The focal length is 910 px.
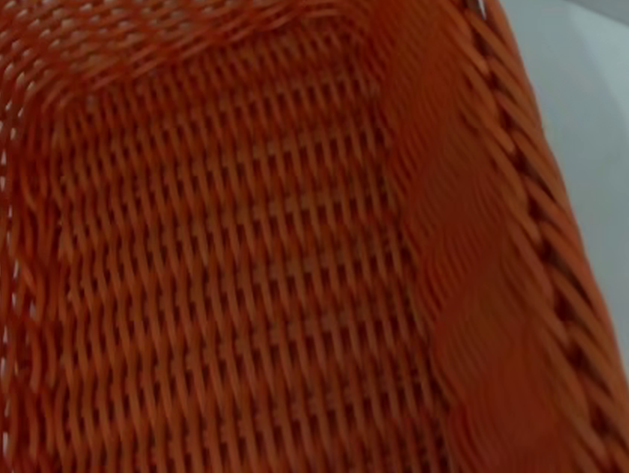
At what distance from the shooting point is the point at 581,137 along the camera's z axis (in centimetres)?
30.9

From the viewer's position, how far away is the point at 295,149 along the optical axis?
13.01 inches

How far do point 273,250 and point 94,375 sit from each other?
73 mm

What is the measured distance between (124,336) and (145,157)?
0.228 ft

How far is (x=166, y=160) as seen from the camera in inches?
13.52

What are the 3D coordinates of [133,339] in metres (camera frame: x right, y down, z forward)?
(-0.062, 0.035, 0.318)

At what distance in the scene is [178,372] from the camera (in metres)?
0.309

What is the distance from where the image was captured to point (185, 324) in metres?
0.315

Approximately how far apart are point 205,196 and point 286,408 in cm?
8.5

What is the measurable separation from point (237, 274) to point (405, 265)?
0.059 metres

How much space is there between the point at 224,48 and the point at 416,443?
0.554 feet

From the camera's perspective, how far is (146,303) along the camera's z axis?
322 millimetres

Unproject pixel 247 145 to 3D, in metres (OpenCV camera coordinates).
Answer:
(-0.025, -0.034, 0.336)

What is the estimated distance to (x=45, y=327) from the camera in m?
0.327

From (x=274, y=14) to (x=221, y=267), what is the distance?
100 millimetres

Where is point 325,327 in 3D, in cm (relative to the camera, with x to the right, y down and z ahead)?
(0.4, 3.0, 30.2)

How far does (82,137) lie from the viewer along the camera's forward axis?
35.7 cm

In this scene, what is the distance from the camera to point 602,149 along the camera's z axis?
1.002 ft
